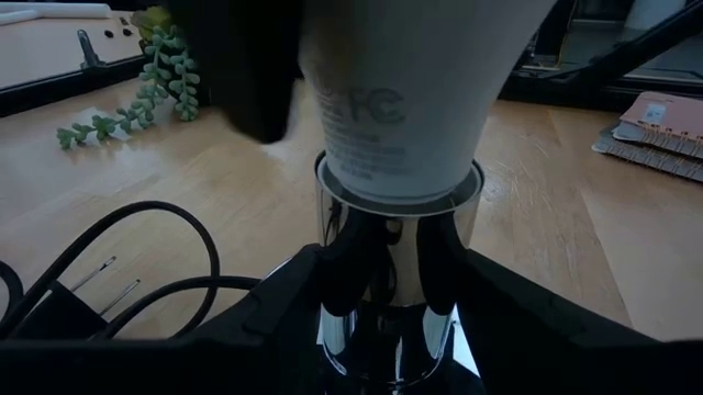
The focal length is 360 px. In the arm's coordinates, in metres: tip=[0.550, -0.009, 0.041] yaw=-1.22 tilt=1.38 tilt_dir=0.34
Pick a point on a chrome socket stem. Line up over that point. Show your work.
Chrome socket stem: pixel (387, 317)
Going straight down, the gripper lands at: (376, 349)
Error right in the image ≈ -0.001 m
Error up in the image ≈ -0.021 m (measured in the arm's xy plane; from this camera angle, the point appears above the landing spot)
Image right, in the arm's axes = (cos(yaw), sin(yaw)) = (cos(-1.22), sin(-1.22)) = (0.344, -0.939)
Image up, in the arm's axes = (-sin(yaw), cos(yaw)) = (0.939, 0.344)
Move = error right × image right + error up × image up = -0.001 × (0.344, -0.939) + (-0.021) × (0.939, 0.344) = (-0.020, -0.006) m
New position = tip + move = (0.550, -0.009) + (-0.020, -0.006) = (0.530, -0.015) m
Distance to move = √((-0.020)² + (-0.006)²) = 0.021 m
Already lined up (within 0.02 m)? 0.021 ≥ 0.02, so no
